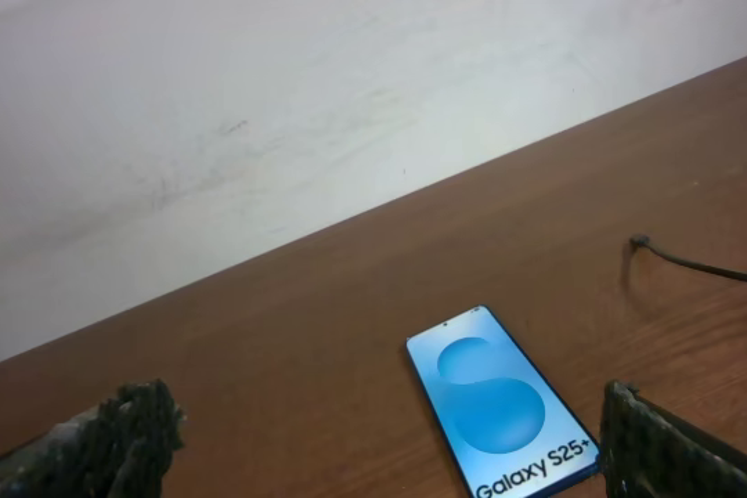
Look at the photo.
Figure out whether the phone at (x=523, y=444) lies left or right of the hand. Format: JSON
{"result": "right"}

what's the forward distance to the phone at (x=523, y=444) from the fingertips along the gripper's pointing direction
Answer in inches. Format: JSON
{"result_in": 4.4}

